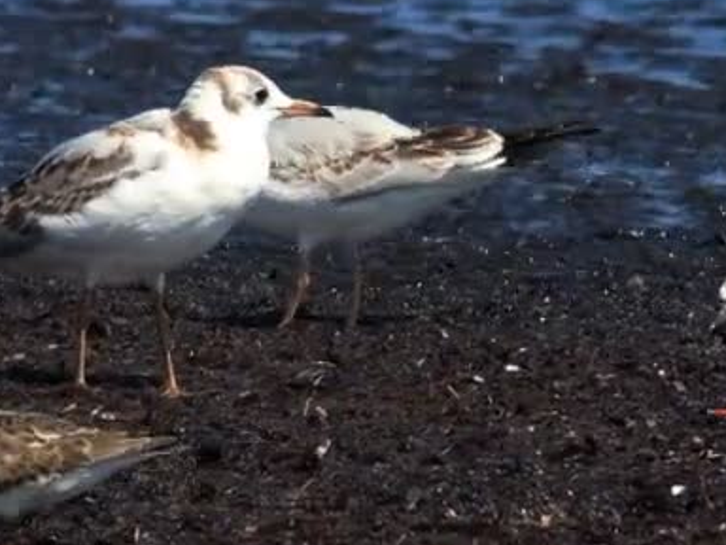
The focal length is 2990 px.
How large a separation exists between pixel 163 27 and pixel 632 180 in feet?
14.4

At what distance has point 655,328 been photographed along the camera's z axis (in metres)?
13.1

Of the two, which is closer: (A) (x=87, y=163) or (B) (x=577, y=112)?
(A) (x=87, y=163)

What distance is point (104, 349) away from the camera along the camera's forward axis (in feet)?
42.2

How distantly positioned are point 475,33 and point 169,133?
677cm

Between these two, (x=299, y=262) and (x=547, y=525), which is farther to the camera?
(x=299, y=262)

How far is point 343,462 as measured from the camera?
10.8m

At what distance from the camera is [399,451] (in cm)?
1095

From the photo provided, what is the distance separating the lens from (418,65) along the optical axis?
17806 mm

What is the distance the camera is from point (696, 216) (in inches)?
591

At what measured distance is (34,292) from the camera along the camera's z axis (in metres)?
13.8

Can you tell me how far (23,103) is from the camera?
56.7 ft

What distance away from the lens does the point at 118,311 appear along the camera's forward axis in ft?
44.1

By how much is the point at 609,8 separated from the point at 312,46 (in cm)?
200

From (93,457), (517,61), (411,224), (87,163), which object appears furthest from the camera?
(517,61)

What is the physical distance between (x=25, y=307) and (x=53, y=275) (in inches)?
44.0

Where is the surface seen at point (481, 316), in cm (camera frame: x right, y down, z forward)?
(53, 20, 1337)

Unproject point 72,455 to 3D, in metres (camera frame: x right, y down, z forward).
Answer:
(-0.96, 0.60, 9.87)

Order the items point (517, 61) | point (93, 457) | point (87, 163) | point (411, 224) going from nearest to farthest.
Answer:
point (93, 457) → point (87, 163) → point (411, 224) → point (517, 61)

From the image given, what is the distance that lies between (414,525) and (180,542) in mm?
792

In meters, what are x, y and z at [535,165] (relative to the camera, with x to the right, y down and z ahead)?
(0.86, -0.53, 14.85)

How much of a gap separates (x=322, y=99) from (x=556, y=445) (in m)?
6.46

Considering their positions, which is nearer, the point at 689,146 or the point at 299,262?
the point at 299,262
